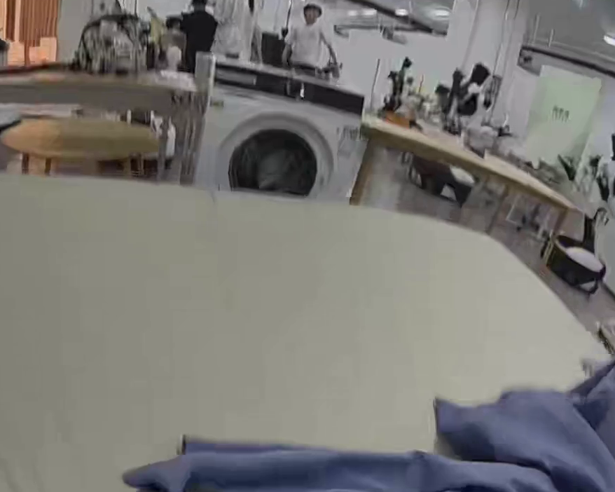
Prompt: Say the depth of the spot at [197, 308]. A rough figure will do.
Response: ~517 mm

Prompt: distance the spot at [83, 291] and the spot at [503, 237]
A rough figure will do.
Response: ~4379 mm

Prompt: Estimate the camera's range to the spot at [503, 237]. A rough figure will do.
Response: ~4103 mm

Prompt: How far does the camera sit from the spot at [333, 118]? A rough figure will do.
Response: ~1492 mm

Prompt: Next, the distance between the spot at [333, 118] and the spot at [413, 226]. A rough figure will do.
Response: ~573 mm

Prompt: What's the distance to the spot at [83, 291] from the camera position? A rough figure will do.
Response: ~463 mm

